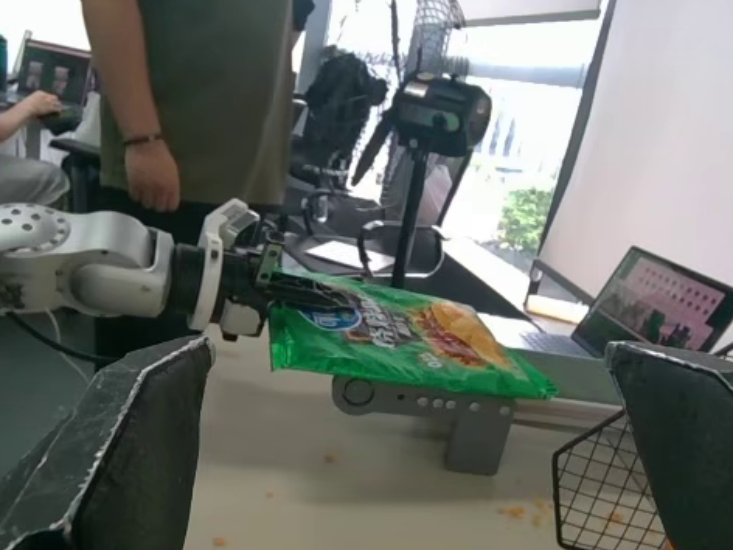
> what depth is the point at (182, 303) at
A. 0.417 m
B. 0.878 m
A.
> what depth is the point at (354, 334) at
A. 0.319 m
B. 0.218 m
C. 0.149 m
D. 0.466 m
D.
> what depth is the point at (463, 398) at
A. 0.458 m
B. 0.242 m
A.
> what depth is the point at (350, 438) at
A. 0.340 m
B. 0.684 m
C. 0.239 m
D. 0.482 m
D.
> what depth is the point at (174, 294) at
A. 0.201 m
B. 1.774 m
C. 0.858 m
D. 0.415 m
D.
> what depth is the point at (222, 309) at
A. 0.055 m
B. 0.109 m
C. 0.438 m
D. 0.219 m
C.
